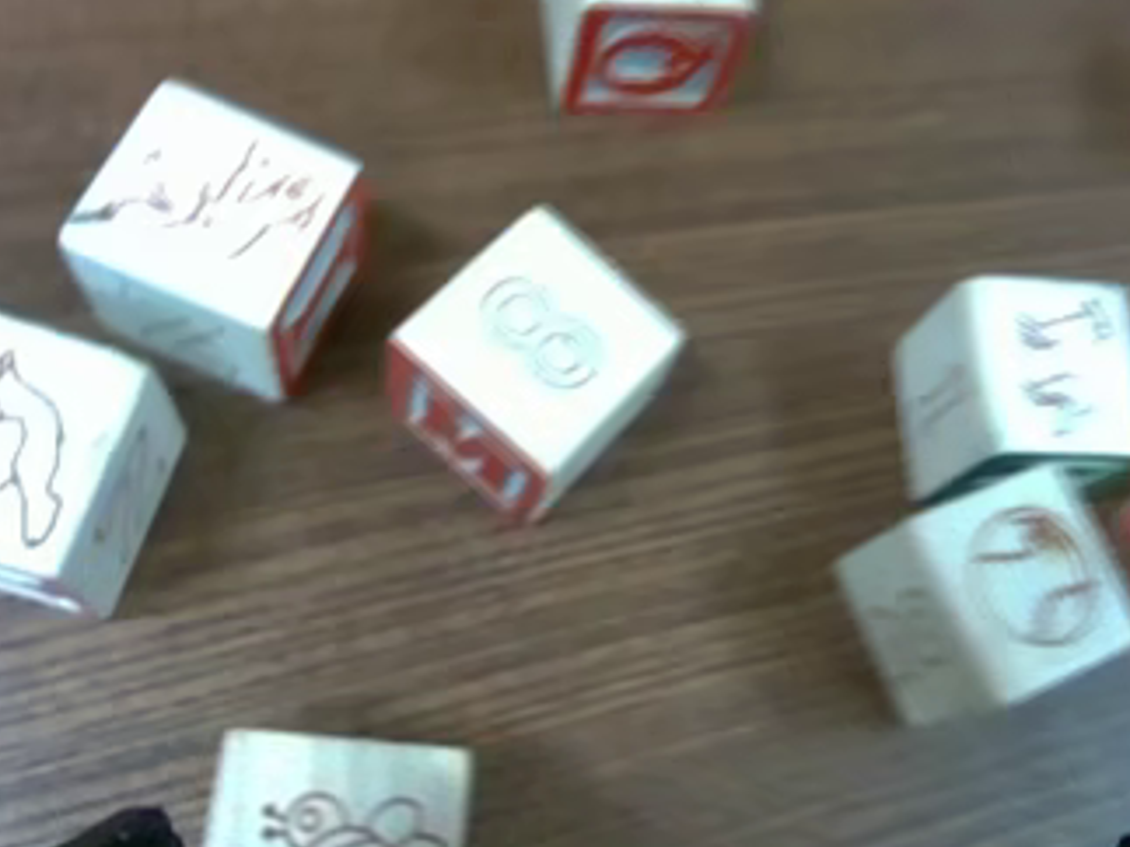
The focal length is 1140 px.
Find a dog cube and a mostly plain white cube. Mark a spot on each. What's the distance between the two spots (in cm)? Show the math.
Dog cube: at (208, 239), depth ~ 15.6 cm
Mostly plain white cube: at (988, 593), depth ~ 17.0 cm
Gap in the image plane ~ 12.2 cm
Depth gap = 17.0 - 15.6 = 1.4 cm
Straight-line distance = sqrt(gap in the image plane**2 + depth gap**2) = sqrt(12.2**2 + 1.4**2) = 12.3 cm
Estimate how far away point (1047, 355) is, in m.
0.184
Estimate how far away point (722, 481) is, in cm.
19.8
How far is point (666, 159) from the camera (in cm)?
21.4
